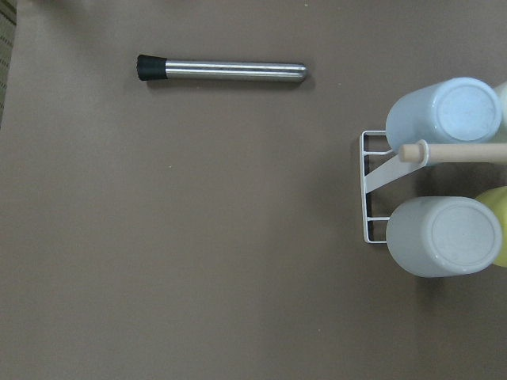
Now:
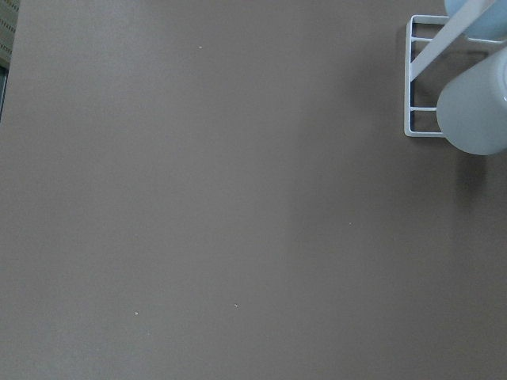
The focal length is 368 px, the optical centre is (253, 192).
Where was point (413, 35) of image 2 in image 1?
[366, 148]
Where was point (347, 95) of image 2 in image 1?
[308, 206]
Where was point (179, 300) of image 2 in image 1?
out of view
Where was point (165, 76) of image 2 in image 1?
[138, 195]
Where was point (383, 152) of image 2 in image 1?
[345, 259]
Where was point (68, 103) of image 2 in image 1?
[47, 225]
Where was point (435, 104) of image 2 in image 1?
[391, 211]
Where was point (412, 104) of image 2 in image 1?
[369, 214]
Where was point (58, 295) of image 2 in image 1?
out of view
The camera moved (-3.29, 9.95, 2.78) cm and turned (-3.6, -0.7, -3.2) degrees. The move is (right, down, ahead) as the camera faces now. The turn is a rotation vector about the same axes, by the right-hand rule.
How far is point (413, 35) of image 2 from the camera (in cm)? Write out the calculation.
In image 1: (366, 148)
Lens distortion: small
Corrected for the turn = (366, 148) rotated by (3.6, 0.7, 3.2) degrees = (375, 131)
Disparity in y = 131 − 35 = 96 px
Pixels from centre = 131 − 192 = -61 px
Depth = (focal length × move down − pixels from centre × move ahead) ÷ disparity = (368 × 9.95 − (-61) × 2.78) ÷ 96 = (3661.6 − (-169.58)) ÷ 96 = 3831.18 ÷ 96 = 39.9 cm
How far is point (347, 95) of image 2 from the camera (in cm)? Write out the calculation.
In image 1: (308, 206)
Lens distortion: small
Corrected for the turn = (308, 206) rotated by (3.6, 0.7, 3.2) degrees = (312, 186)
Disparity in y = 186 − 95 = 91 px
Pixels from centre = 186 − 192 = -6 px
Depth = (focal length × move down − pixels from centre × move ahead) ÷ disparity = (368 × 9.95 − (-6) × 2.78) ÷ 91 = (3661.6 − (-16.68)) ÷ 91 = 3678.28 ÷ 91 = 40.4 cm
